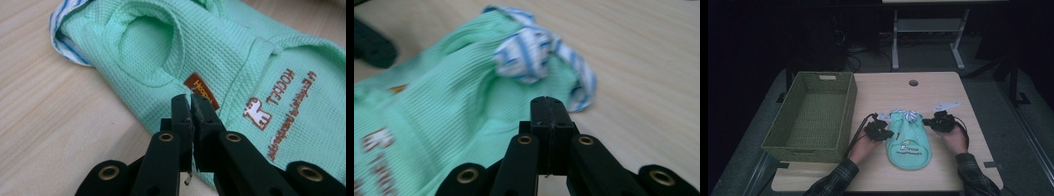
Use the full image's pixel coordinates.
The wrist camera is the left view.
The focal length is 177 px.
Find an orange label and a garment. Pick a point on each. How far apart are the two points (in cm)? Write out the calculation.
Orange label: at (202, 90), depth ≈ 11.1 cm
Garment: at (228, 52), depth ≈ 10.4 cm
Difference in the image plane ≈ 2.6 cm
Depth difference = 11.1 - 10.4 = 0.7 cm
Total distance = √(difference in the image plane² + depth difference²) = √(2.6² + 0.7²) = 2.7 cm
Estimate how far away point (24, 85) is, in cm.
12.6
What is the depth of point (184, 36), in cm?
11.0
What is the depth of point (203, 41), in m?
0.106
